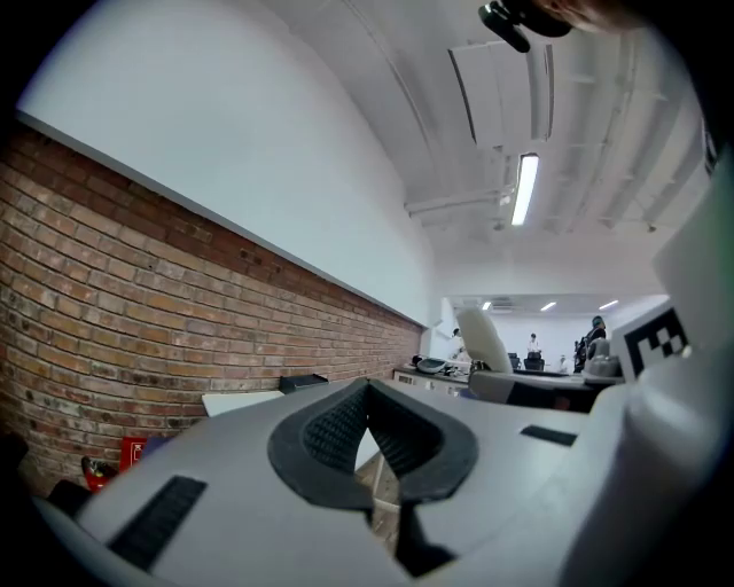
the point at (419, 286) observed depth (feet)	8.5
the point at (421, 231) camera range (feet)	9.5
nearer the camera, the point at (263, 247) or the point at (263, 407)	point at (263, 407)
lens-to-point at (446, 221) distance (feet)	9.4
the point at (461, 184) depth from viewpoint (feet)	6.7
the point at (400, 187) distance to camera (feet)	6.9
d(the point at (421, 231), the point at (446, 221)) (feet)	1.7
